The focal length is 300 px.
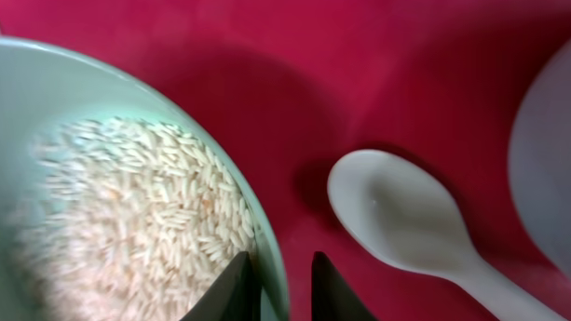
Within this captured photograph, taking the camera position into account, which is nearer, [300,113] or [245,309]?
[245,309]

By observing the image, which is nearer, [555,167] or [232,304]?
[232,304]

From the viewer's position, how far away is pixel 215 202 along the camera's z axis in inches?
4.03

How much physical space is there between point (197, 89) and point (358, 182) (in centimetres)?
6.5

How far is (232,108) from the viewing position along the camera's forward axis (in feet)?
0.357

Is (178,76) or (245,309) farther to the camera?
(178,76)

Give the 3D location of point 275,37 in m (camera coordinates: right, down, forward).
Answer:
(-0.004, -0.043, 0.105)

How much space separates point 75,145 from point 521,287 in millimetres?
163

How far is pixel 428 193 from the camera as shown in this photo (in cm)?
10.1

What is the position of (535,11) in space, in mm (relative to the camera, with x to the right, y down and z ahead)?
(83, -49, 99)

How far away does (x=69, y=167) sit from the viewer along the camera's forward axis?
0.354 ft

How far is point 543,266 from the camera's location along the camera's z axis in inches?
4.32

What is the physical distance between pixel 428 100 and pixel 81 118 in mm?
118

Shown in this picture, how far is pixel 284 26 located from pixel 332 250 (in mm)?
83

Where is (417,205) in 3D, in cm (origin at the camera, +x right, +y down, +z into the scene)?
(4.5, 1.5, 10.2)

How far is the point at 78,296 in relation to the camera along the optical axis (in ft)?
0.373

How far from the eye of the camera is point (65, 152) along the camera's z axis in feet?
0.349

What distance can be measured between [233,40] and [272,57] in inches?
0.59

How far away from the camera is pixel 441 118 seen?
4.14 inches

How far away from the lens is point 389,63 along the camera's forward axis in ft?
0.341

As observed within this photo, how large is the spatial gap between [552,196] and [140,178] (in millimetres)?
141
